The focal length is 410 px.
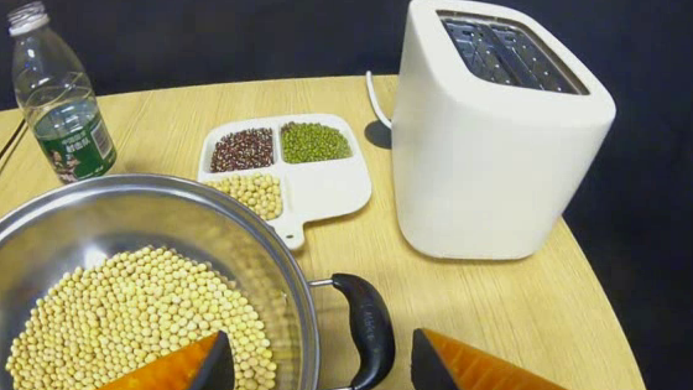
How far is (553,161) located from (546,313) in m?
0.133

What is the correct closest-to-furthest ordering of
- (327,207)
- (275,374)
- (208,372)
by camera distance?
(208,372)
(275,374)
(327,207)

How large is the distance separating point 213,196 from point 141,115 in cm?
26.7

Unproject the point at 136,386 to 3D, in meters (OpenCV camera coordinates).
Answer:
(-0.061, 0.066, 0.098)

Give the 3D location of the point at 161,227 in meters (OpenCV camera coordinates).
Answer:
(-0.127, 0.025, 0.261)

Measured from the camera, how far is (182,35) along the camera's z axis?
50.5 centimetres

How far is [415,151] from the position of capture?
25.8 cm

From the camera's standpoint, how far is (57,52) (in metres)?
0.214

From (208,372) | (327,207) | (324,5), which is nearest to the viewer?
(208,372)

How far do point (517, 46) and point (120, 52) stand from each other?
53.2cm

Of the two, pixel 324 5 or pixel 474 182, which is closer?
pixel 474 182

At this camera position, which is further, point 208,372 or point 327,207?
point 327,207

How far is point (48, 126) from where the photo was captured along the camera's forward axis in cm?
22.6

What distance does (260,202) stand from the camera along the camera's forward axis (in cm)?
31.3

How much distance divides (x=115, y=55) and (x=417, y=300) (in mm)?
562

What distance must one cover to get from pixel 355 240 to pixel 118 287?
181mm

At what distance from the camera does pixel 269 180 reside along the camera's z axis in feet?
1.093

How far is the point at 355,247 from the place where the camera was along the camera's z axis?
305 mm

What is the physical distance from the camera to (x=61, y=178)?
0.855ft

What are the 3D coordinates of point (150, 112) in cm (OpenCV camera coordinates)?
(-22.7, -11.3, 43.0)

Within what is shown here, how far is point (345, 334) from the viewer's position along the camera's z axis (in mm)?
254

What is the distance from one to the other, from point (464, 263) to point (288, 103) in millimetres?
277

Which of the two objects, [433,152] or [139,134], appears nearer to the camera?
[433,152]
